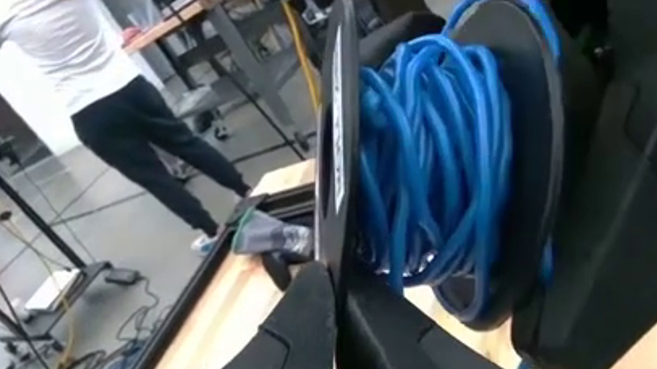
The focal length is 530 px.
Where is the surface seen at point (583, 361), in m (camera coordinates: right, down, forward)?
(0.045, 0.031, 0.095)

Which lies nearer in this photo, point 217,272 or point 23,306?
point 217,272

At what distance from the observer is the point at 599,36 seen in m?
0.12

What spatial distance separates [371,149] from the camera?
0.345 ft

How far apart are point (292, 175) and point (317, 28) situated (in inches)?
13.51

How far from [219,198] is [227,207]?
0.700 feet

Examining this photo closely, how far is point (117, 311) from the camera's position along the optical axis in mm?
2596

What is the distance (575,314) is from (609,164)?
29 mm

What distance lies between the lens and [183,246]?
2836mm

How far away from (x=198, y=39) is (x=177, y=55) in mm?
224

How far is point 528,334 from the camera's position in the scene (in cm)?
9.8

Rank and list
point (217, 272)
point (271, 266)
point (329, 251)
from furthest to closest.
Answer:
1. point (217, 272)
2. point (271, 266)
3. point (329, 251)

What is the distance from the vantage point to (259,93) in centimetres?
309.8

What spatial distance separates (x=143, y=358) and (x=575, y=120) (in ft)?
2.15

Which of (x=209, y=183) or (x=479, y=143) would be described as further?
(x=209, y=183)

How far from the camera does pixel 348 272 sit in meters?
0.09

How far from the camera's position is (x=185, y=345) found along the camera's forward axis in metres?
0.65

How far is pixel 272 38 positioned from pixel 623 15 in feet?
11.18

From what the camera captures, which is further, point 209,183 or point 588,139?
point 209,183

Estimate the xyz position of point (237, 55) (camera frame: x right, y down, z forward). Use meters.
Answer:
(-0.527, -0.734, 2.974)

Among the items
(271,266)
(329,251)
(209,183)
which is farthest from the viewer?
(209,183)

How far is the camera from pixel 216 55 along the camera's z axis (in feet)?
11.21

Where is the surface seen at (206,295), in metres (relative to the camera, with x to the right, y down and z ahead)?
(-0.174, 0.157, 0.728)
